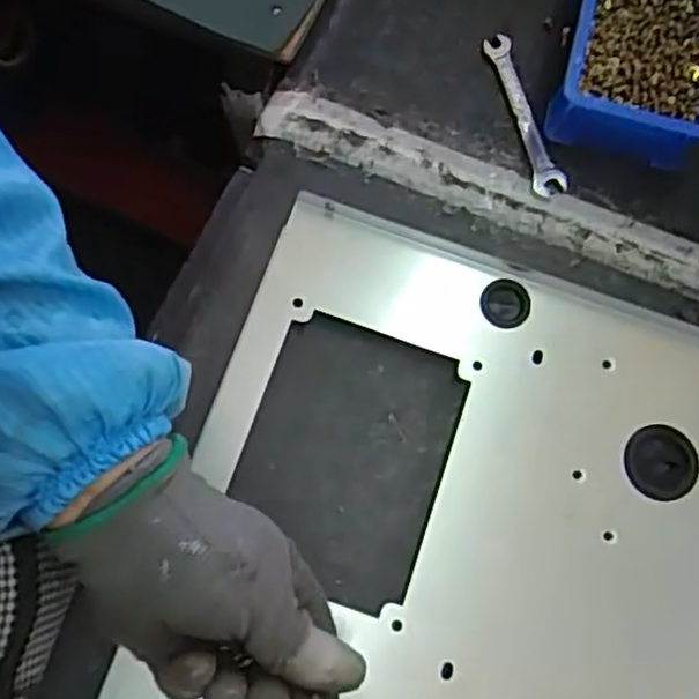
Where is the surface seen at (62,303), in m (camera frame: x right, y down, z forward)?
(-0.116, -0.019, 0.320)

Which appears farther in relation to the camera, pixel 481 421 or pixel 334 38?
pixel 334 38

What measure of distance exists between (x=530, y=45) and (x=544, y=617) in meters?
0.370

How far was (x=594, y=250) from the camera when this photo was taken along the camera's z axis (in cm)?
51.1

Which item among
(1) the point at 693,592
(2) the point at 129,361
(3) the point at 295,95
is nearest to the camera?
(2) the point at 129,361

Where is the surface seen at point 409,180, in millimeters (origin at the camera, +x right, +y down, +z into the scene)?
(39, -109, 512)

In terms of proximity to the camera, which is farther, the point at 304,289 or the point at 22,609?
the point at 304,289

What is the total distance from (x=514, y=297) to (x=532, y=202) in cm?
7.8

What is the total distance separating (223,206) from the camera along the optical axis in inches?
19.99

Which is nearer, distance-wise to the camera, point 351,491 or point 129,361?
point 129,361

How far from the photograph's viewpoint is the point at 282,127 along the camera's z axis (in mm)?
512

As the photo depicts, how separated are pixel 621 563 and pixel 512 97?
0.996 feet

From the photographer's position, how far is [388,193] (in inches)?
20.02

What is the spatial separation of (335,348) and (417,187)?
0.122 m

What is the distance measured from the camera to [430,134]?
0.524 meters

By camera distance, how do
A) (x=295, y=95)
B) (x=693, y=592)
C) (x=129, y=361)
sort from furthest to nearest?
(x=295, y=95) → (x=693, y=592) → (x=129, y=361)

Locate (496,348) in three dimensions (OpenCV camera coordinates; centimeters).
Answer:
(8.7, -0.1, 47.0)

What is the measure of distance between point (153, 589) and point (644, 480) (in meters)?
0.284

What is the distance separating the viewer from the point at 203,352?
472 millimetres

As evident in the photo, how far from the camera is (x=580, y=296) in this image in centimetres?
48.0

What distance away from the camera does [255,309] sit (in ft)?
1.529

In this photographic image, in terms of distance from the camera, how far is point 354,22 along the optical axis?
0.541 m

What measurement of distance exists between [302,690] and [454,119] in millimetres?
362
